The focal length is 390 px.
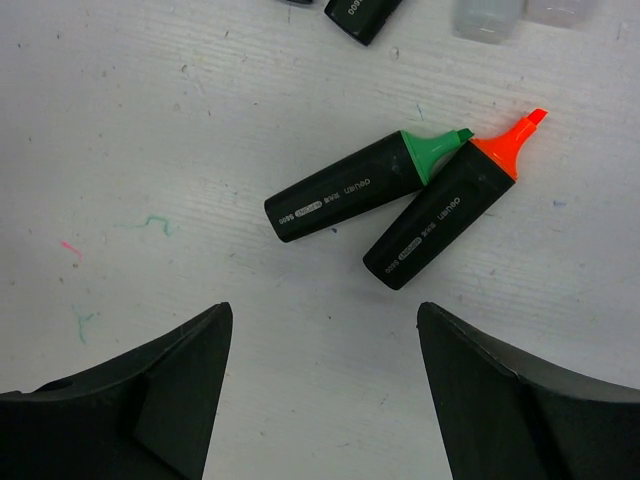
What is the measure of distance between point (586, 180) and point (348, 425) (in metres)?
0.178

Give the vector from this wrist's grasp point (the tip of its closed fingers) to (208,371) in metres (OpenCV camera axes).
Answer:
(-0.035, 0.020, -0.030)

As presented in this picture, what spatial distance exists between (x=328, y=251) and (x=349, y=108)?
70mm

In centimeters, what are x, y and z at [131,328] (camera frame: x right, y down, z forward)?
(-12.0, 5.0, 23.8)

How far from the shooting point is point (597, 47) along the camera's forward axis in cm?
15.8

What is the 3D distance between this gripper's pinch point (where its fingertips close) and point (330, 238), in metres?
0.055

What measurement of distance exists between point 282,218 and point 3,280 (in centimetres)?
19.5

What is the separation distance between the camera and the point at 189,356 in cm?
10.4

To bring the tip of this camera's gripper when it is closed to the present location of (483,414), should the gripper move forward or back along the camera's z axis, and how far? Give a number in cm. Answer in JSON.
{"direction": "back", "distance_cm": 6.2}

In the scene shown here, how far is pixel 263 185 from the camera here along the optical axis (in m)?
0.198

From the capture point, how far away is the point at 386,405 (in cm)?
22.1

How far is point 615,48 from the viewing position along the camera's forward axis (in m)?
0.157

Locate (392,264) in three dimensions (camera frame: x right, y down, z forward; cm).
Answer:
(3.0, 0.9, 18.5)

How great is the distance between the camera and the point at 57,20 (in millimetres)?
194

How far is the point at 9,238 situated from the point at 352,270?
0.686 feet

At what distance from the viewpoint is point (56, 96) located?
0.672 feet

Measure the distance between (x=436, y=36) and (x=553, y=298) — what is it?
132mm

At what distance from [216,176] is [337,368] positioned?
0.123 m

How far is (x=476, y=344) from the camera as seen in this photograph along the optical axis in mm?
98

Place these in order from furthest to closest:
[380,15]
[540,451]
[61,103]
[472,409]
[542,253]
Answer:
[61,103] > [542,253] > [380,15] > [472,409] > [540,451]

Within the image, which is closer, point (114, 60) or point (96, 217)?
point (114, 60)

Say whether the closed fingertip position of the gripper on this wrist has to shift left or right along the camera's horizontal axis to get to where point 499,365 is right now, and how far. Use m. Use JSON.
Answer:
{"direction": "right", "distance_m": 0.039}

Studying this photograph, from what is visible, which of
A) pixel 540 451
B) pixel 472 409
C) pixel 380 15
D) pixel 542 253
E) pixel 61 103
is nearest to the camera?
pixel 540 451

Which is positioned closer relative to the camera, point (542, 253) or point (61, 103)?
point (542, 253)

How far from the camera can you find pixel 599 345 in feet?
0.625

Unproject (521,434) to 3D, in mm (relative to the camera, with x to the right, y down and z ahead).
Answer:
(35, 34, 69)
